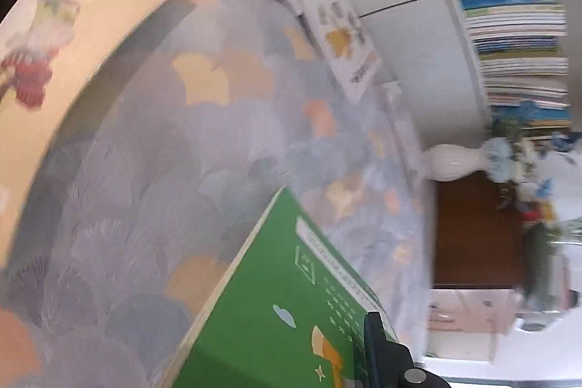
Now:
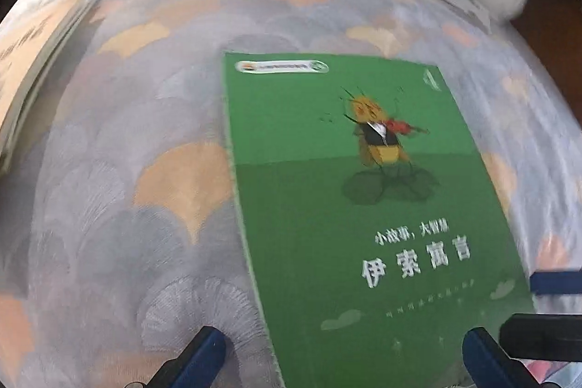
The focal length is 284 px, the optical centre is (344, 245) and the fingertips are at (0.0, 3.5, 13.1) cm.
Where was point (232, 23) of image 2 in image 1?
[271, 131]
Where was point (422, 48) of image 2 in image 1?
[361, 214]
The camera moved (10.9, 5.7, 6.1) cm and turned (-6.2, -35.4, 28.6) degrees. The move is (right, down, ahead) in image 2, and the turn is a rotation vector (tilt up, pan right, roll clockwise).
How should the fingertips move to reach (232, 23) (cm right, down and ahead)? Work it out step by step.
Match in image 1: (271, 131)
Lens distortion: too large to triangulate
Depth by eye ≈ 14.9 cm
Right of the camera ≈ -8.2 cm
Down from the camera ≈ -16.3 cm
Offset = (right, down, depth) − fingertips = (-8.2, -16.3, 14.9) − (0.0, 3.5, 13.1) = (-8.2, -19.8, 1.8) cm
Would closing now pinch that exact spot? no
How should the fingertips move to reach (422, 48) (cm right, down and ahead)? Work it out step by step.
Match in image 1: (361, 214)
Lens distortion: too large to triangulate
Depth by eye ≈ 20.9 cm
Right of the camera ≈ 7.2 cm
Down from the camera ≈ -18.2 cm
Offset = (right, down, depth) − fingertips = (7.2, -18.2, 20.9) − (0.0, 3.5, 13.1) = (7.2, -21.7, 7.8) cm
Would closing now pinch that exact spot? no
